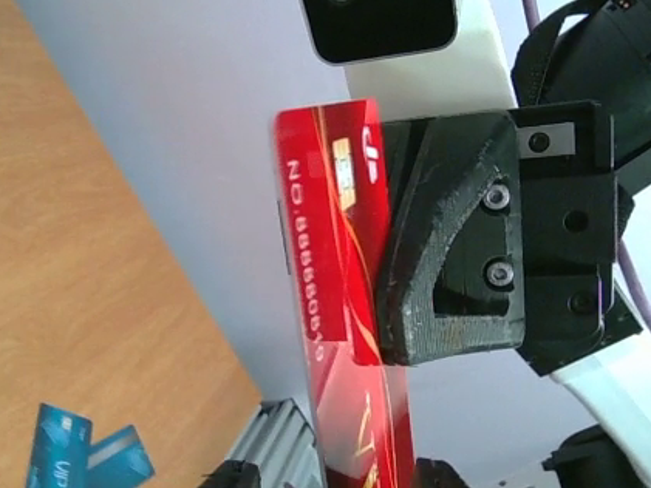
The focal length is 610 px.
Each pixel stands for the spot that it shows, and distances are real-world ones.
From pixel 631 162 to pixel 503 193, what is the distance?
0.122 meters

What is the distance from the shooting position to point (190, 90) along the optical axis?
0.741 m

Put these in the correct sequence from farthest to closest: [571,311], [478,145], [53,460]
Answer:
1. [53,460]
2. [571,311]
3. [478,145]

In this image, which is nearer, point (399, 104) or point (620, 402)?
point (399, 104)

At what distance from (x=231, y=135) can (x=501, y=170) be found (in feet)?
2.039

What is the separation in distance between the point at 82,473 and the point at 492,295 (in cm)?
45.7

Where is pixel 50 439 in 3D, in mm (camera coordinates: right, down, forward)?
(-227, 161, 489)

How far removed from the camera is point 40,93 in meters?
0.680

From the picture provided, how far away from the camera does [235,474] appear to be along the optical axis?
0.284 feet

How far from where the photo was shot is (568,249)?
0.181 m

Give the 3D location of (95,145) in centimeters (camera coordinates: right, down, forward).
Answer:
(-27.2, -11.6, 72.4)

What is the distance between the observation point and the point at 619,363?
1.033 ft

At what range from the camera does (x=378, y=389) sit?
0.349ft

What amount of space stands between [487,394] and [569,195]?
64.2 centimetres

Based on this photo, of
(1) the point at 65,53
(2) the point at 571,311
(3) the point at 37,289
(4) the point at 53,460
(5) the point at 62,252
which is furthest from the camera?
(1) the point at 65,53

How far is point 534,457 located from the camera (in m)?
0.783

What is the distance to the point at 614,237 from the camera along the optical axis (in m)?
0.177

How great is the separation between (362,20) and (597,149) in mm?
76

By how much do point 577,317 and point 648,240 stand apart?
56.1 centimetres

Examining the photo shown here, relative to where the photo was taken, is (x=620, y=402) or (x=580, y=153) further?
(x=620, y=402)

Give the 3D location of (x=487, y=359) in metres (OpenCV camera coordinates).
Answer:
(0.206, 0.146, 0.757)

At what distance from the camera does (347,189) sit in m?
0.100

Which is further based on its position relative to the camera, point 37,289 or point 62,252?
point 62,252
